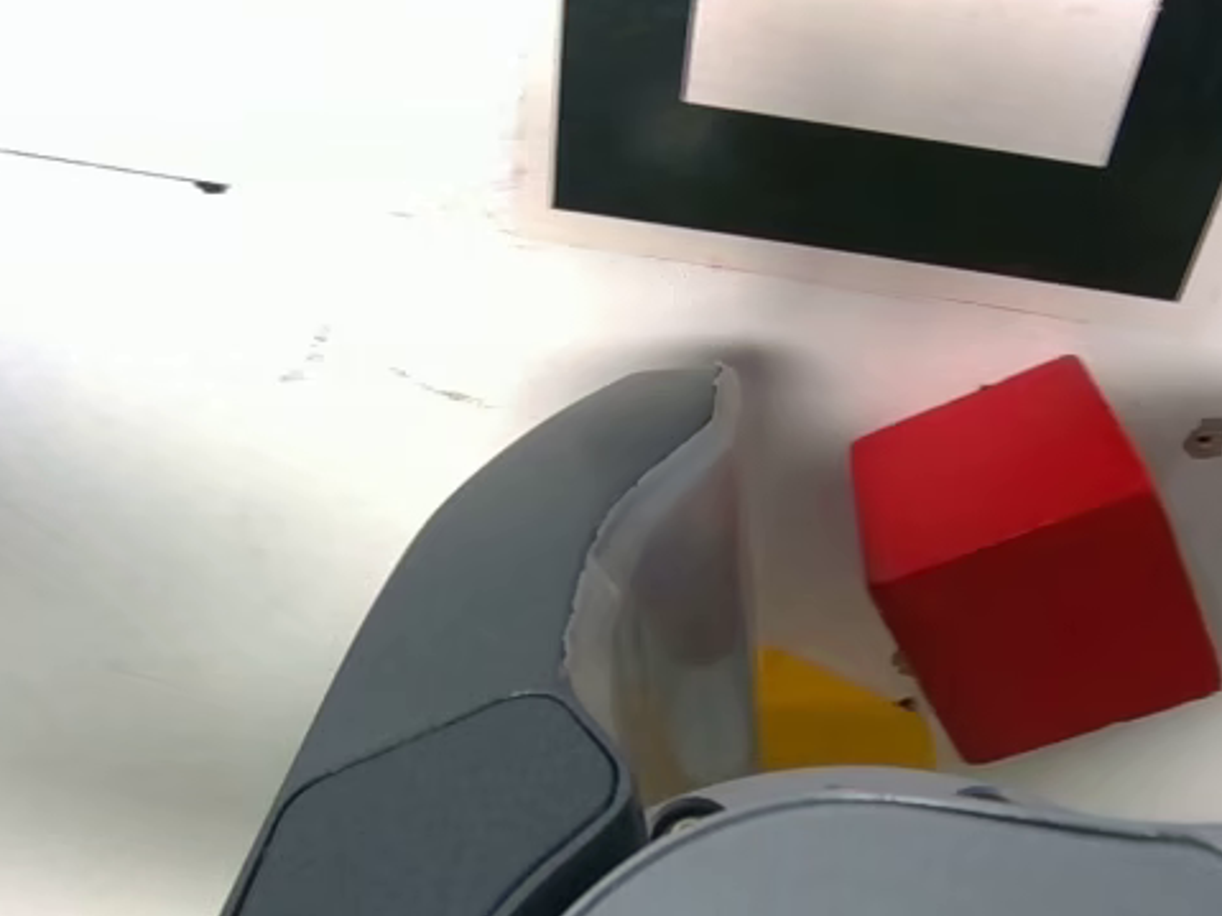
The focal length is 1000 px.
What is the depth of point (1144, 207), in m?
0.146
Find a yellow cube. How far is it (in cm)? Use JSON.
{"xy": [825, 718], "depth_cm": 19.4}
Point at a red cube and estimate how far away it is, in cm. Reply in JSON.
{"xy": [1029, 560], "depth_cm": 13.0}
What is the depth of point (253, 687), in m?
0.206
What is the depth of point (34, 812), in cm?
23.1
